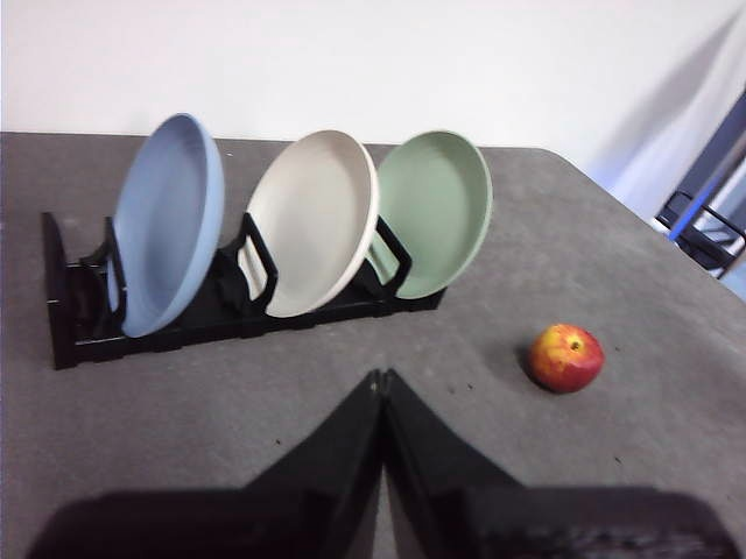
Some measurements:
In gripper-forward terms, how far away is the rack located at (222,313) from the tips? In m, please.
0.379
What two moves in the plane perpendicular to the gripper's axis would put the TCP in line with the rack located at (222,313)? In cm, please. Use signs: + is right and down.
(-16.3, 14.9)
